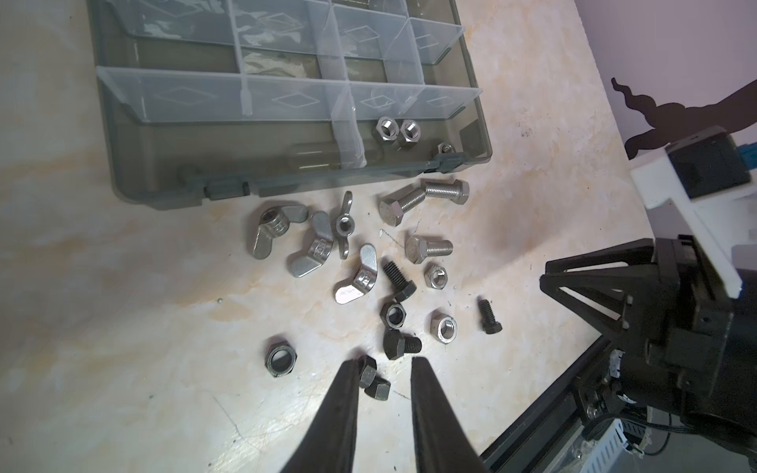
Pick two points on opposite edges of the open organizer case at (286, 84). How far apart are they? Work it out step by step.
True size ~ 30.1 cm
Edge pixels: (101, 108), (471, 61)
Size in the image = sqrt((471 - 101)**2 + (108 - 61)**2) = 373 px
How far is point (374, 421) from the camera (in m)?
0.229
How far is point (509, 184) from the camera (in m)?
0.347
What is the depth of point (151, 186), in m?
0.185
